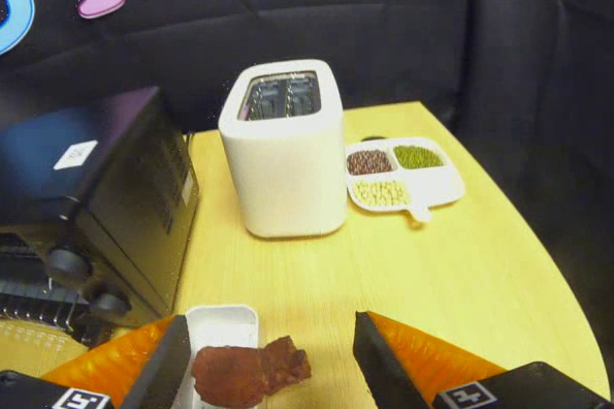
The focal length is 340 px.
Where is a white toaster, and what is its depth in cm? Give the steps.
Location: (285, 150)
Edges: (225, 153), (344, 145)
Apparent span = √((344 − 225)² + (153 − 145)²) = 119 px
True span ≈ 11.3 cm
Depth = focal length × true span ÷ apparent span = 340 × 11.3 ÷ 119 = 32.3 cm
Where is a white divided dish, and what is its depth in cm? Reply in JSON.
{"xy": [411, 184], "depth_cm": 39.0}
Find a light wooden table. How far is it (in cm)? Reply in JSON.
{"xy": [484, 293], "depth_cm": 26.0}
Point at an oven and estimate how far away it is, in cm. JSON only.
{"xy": [69, 212], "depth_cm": 19.5}
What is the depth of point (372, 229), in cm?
36.6
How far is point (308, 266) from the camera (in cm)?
34.1
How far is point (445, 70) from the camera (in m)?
0.739
